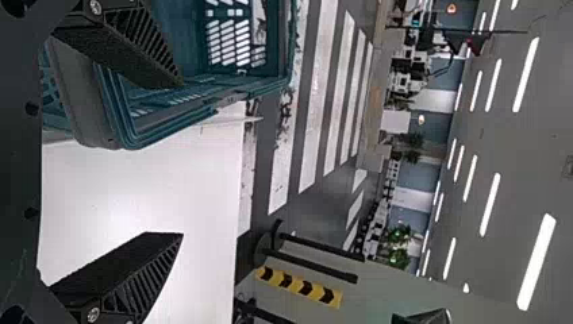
Question: Between the crate at (x=196, y=101) and the spot at (x=473, y=208), how far is it (meters)? Digits only.
Answer: 7.71

Question: The spot at (x=326, y=96) vs the crate at (x=196, y=101), which is nearer the lens?
Answer: crate at (x=196, y=101)

Question: Is the distance from the camera to the spot at (x=52, y=169) smaller than the distance from the camera to the spot at (x=518, y=150)?
Answer: Yes

Question: Depth to the spot at (x=504, y=99), please. I need it in meters. Digits only.
Answer: 6.03

Question: What's the as-the-crow-flies distance from the spot at (x=52, y=169) to the spot at (x=504, y=99) (meters)? Digits only.
Answer: 7.57

Question: Taking depth into account, what's the distance between the spot at (x=326, y=96) and the spot at (x=557, y=249) (meters)? Digits only.
Answer: 2.97

Question: Work out how far the spot at (x=473, y=208) is from the camera's viewpoint. I need it in meters. Digits only.
Answer: 6.58

Question: how far between the spot at (x=333, y=307) and the spot at (x=518, y=150)
I need it in meters. Digits only.
Answer: 4.28

